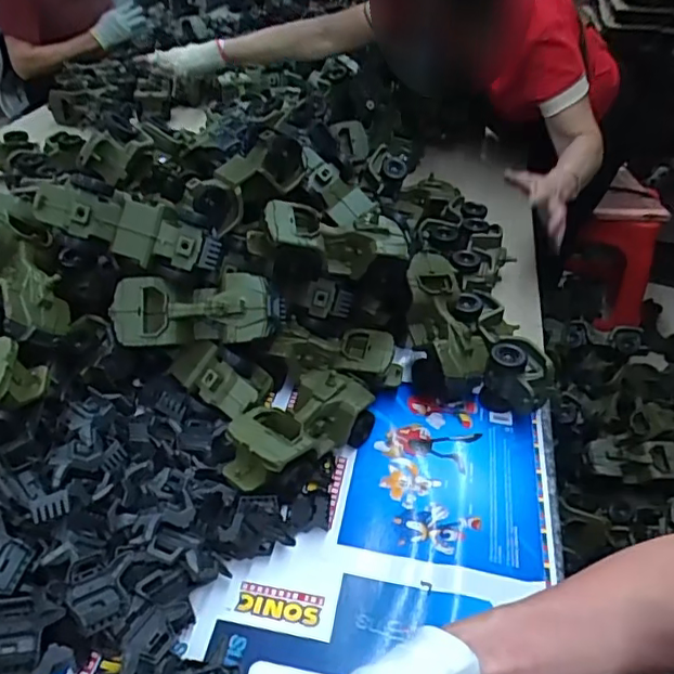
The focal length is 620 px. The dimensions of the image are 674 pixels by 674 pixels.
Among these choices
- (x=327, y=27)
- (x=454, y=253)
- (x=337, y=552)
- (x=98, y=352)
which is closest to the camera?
(x=337, y=552)

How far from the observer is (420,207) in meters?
1.037

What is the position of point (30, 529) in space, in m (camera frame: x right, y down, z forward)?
(-0.258, 0.162, 0.519)

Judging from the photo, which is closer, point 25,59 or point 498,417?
point 498,417

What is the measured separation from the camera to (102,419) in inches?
24.10

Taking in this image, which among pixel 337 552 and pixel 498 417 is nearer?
pixel 337 552

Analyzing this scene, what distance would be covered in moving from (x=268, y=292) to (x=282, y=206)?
0.330 feet

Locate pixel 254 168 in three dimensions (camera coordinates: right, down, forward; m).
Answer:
(-0.100, -0.203, 0.744)

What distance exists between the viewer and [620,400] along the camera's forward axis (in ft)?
4.172

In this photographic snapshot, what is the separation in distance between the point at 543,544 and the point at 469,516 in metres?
0.076

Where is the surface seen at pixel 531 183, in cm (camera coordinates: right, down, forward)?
(29.1, -22.9, 92.2)

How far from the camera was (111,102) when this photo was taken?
134.4 cm

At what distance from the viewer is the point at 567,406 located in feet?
3.785

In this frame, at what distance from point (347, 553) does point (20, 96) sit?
1933 millimetres

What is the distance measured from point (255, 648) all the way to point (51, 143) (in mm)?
1002

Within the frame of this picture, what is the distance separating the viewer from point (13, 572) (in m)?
0.480

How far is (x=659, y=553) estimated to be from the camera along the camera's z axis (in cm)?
38.0

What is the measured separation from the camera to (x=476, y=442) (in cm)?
72.4

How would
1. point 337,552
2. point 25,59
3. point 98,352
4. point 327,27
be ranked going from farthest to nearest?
point 25,59, point 327,27, point 98,352, point 337,552

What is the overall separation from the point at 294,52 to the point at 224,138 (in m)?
0.718

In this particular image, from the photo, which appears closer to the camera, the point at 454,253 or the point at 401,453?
the point at 401,453

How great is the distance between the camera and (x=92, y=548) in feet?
1.697

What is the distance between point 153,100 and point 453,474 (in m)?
1.139
